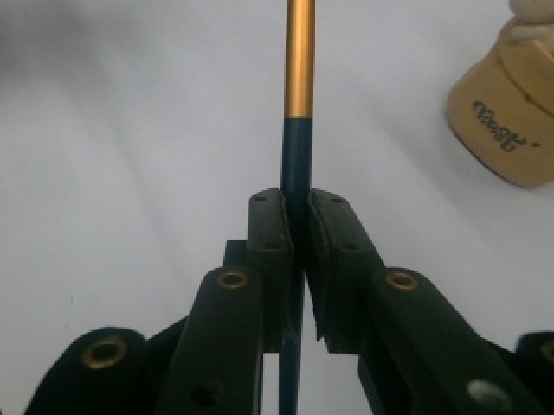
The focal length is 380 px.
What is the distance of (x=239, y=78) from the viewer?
262 millimetres

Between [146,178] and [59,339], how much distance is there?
0.103m

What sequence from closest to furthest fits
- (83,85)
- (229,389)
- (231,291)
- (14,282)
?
(229,389), (231,291), (14,282), (83,85)

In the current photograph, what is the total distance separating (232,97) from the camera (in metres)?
0.256

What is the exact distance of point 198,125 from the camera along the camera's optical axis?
0.249 meters

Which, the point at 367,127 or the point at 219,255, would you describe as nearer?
the point at 219,255

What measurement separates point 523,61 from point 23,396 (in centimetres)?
29.2

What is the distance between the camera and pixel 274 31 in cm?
27.8

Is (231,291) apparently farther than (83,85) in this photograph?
No

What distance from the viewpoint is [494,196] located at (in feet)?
0.726

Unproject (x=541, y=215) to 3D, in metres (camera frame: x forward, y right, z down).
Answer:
(0.216, 0.148, 0.004)

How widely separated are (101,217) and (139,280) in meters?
0.049

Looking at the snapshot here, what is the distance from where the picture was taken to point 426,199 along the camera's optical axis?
222mm

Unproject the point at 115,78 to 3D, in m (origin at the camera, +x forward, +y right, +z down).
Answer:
(0.267, -0.117, -0.093)

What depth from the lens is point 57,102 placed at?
25.9cm

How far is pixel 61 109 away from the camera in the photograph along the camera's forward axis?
257mm

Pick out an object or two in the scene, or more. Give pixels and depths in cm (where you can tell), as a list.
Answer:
- brush (298, 78)
- pot (542, 111): 17.4 cm

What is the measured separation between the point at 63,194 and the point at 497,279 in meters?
0.258
